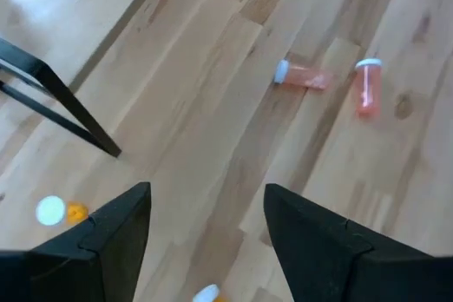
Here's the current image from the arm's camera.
My fingers reach the white cap at [283, 67] once I move 10.2 centimetres to the right, 3.2 centimetres up and 24.9 centimetres forward.
The fingertips would draw even with the orange medicine bottle at [368, 82] after a forward move of 24.0 centimetres.
The TCP, moving up or down in the tool frame to center on the orange medicine bottle at [368, 82], needs to go 1.7 centimetres up.
